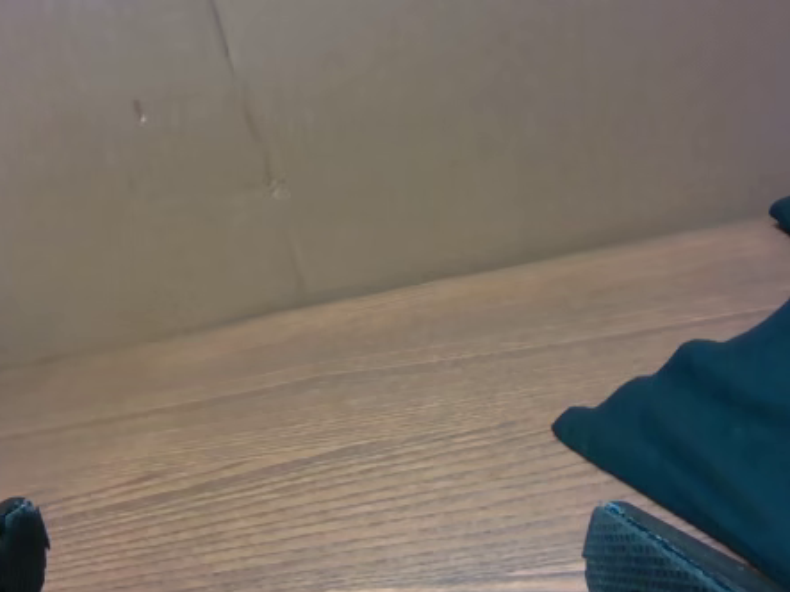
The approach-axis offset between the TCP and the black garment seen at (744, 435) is 7.7 inches.
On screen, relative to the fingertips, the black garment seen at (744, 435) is higher.
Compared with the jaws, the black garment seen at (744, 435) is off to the right.
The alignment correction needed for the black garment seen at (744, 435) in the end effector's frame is 9.5 inches right and 4.8 inches down.
